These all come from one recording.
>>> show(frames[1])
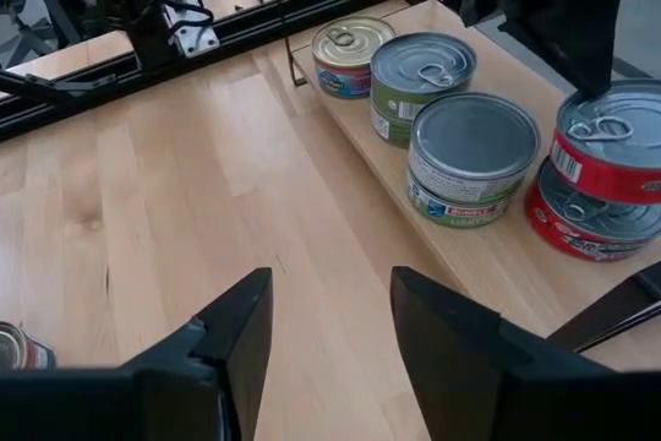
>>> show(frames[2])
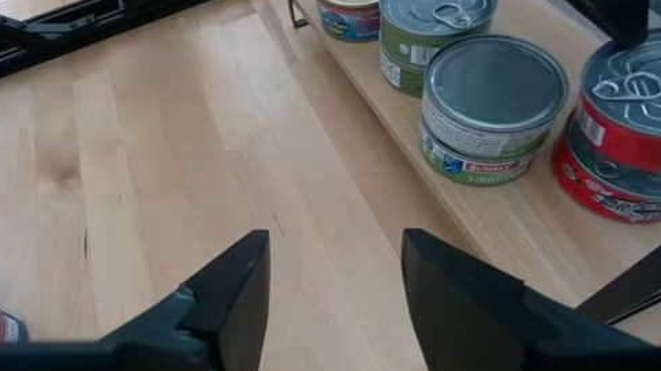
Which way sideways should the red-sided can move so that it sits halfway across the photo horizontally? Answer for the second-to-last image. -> Left
